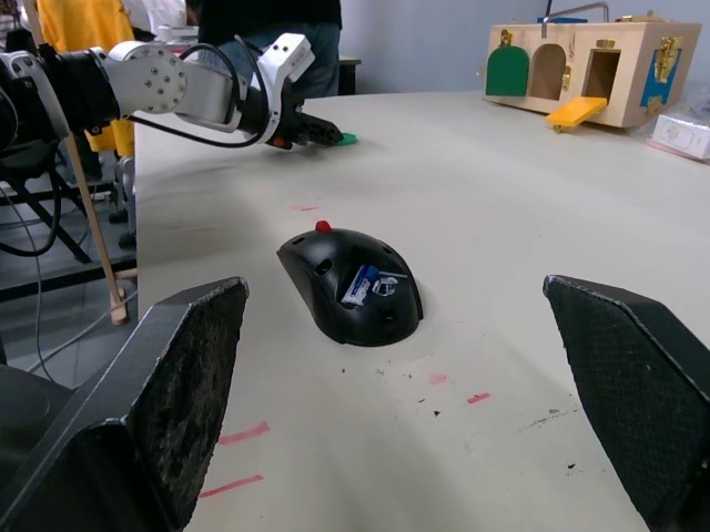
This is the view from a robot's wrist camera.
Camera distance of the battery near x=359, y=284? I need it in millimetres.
Approximately 229 mm.
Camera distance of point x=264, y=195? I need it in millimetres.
Approximately 397 mm.
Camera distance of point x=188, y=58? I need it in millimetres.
Approximately 406 mm.
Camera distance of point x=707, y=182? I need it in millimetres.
Approximately 472 mm.
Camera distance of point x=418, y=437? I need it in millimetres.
Approximately 175 mm.
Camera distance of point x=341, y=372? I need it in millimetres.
Approximately 207 mm.
